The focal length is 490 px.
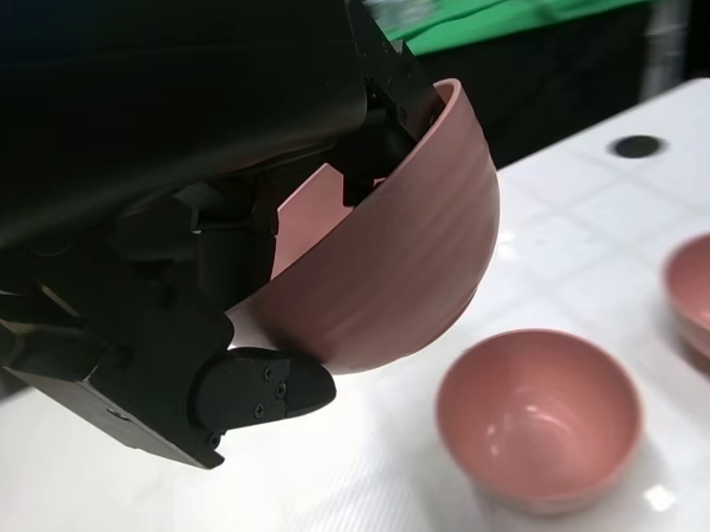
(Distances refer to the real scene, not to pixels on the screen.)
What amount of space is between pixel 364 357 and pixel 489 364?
0.221 metres

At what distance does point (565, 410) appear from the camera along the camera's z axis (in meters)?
0.329

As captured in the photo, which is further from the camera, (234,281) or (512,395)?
(512,395)

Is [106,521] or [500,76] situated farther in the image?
[500,76]

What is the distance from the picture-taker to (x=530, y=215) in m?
0.531

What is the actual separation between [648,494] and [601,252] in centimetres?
23.1

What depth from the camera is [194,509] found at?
1.231 feet

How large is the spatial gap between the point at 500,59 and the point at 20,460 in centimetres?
90.2

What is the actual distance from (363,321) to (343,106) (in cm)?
6.8

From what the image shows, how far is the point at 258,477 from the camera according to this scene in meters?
0.380

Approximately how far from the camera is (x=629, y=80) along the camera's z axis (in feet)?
3.190

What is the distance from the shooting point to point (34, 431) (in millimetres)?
495

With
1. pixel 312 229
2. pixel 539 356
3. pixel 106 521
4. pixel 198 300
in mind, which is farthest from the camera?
pixel 106 521

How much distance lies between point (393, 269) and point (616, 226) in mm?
429

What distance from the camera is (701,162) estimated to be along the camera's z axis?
513mm

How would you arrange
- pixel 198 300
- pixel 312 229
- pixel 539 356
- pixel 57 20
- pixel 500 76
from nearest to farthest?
pixel 57 20, pixel 198 300, pixel 312 229, pixel 539 356, pixel 500 76

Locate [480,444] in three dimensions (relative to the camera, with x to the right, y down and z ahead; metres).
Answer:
(0.086, 0.122, 0.335)

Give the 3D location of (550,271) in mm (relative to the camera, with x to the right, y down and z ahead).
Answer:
(183, 5, 455)

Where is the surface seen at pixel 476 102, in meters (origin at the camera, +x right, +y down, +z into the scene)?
(0.229, -0.308, 0.908)

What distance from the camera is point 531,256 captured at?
0.478 m

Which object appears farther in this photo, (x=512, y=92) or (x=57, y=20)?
(x=512, y=92)

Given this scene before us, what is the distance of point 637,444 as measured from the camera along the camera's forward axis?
0.256m
